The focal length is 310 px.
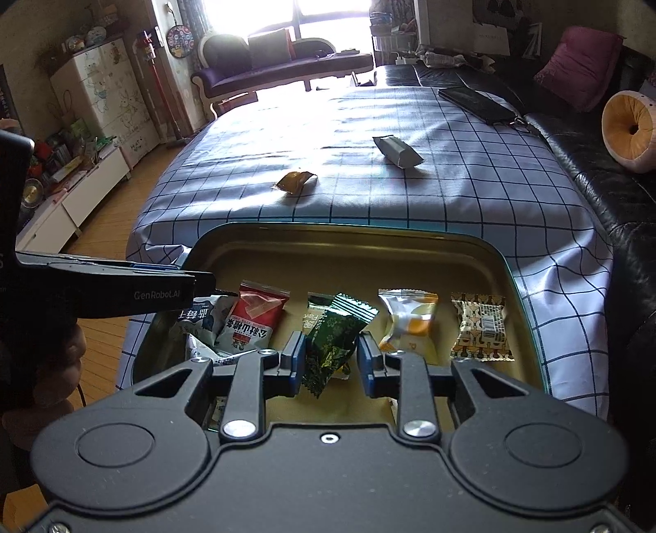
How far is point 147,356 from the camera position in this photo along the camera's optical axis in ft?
0.640

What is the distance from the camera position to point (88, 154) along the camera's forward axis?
1.575m

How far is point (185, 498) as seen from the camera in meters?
0.035

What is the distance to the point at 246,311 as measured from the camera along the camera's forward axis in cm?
24.0

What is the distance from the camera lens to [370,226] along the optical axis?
270mm

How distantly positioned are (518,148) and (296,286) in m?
0.344

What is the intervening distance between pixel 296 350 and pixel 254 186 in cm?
28.5

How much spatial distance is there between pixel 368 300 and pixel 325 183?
15.1 centimetres

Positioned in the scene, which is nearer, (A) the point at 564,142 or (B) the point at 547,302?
(B) the point at 547,302

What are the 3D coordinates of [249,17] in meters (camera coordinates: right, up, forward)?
(-0.805, 2.467, 2.189)

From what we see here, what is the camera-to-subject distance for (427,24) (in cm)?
154.7

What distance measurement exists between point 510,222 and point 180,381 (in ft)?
0.980

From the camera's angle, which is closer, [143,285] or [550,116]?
[143,285]

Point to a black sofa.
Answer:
(595, 185)

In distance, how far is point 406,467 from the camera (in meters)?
0.045

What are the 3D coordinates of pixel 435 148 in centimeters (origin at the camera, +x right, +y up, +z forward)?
(13.4, 15.3, 35.8)

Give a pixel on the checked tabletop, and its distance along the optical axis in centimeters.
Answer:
(410, 197), 29.6 centimeters

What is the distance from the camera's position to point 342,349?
0.131 m
